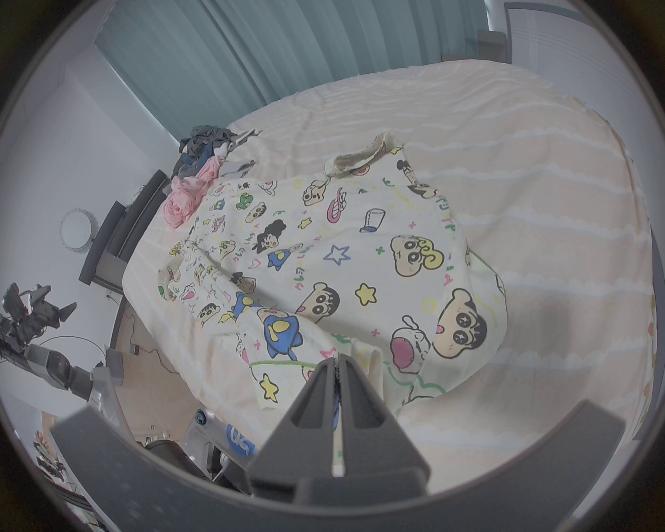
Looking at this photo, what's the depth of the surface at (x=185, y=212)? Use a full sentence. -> The z-distance from the camera to the surface at (x=185, y=212) is 47.2 centimeters.
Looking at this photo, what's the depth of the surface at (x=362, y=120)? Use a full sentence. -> The z-distance from the camera to the surface at (x=362, y=120) is 37.1 centimeters.
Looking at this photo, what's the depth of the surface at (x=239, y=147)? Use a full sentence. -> The z-distance from the camera to the surface at (x=239, y=147) is 62.6 centimeters.
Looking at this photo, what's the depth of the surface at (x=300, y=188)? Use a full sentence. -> The z-distance from the camera to the surface at (x=300, y=188) is 29.4 centimeters.
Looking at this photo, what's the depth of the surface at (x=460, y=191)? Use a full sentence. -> The z-distance from the camera to the surface at (x=460, y=191) is 19.3 centimeters.
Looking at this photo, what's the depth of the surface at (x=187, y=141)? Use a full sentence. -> The z-distance from the camera to the surface at (x=187, y=141) is 62.7 centimeters.
